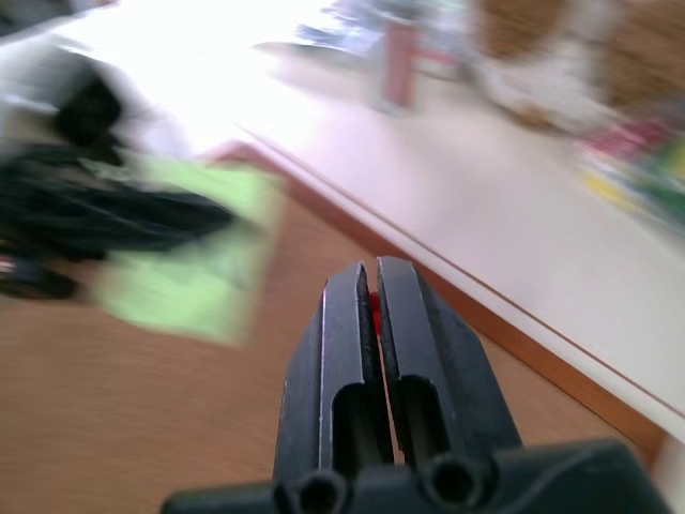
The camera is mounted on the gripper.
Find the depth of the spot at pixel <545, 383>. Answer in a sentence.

The distance from the camera to the spot at pixel <545, 383> is 256 mm.

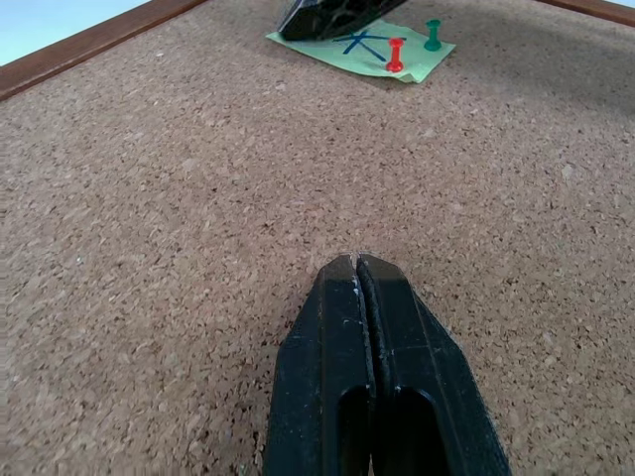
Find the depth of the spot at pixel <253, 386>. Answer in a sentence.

The distance from the camera to the spot at pixel <253, 386> is 89 mm.

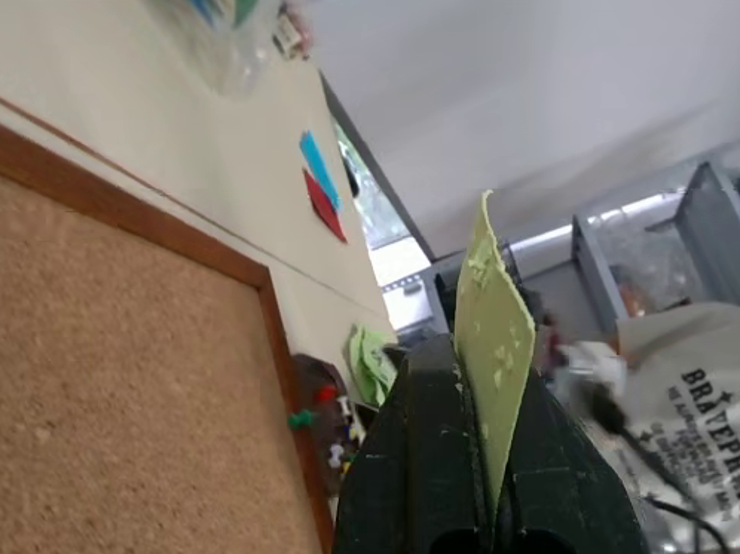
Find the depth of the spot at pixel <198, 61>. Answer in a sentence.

The distance from the camera to the spot at pixel <198, 61> is 384 mm.

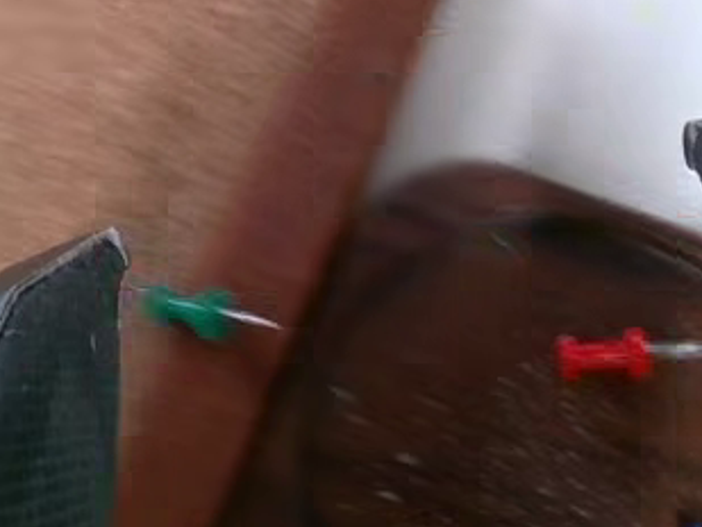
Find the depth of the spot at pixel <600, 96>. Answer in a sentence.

The distance from the camera to the spot at pixel <600, 96> is 161 mm.

